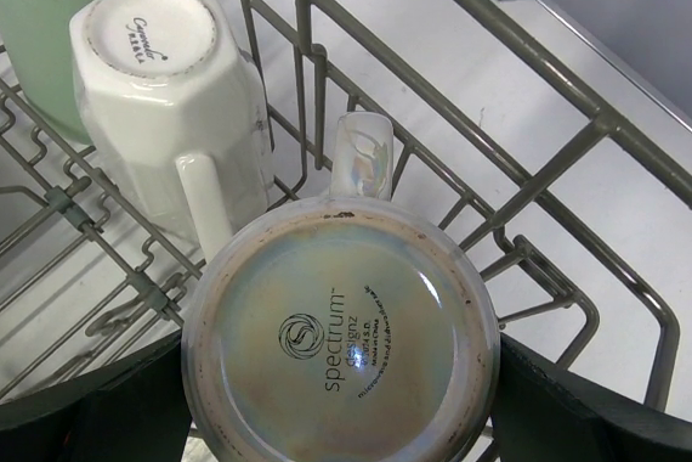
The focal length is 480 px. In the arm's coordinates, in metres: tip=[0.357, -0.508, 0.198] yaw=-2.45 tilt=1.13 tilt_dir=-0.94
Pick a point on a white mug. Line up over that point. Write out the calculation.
White mug: at (168, 91)
Where the gripper would land: (343, 340)
Error right in the picture ~ -0.067 m
Error up in the picture ~ 0.092 m
Picture right, in the arm's axes = (cos(yaw), sin(yaw)) = (cos(-2.45), sin(-2.45)) = (-0.770, -0.638)
Picture up, in the arm's axes = (-sin(yaw), cos(yaw)) = (0.638, -0.770)
Move = error right * picture right + error up * picture up = -0.067 * (-0.770, -0.638) + 0.092 * (0.638, -0.770) = (0.110, -0.028) m
Goal = tip + move = (0.357, -0.508) + (0.110, -0.028) = (0.467, -0.536) m
Length of the move = sqrt(0.110**2 + (-0.028)**2) = 0.114 m
Lined up to begin with (within 0.02 m)? 0.114 >= 0.02, so no
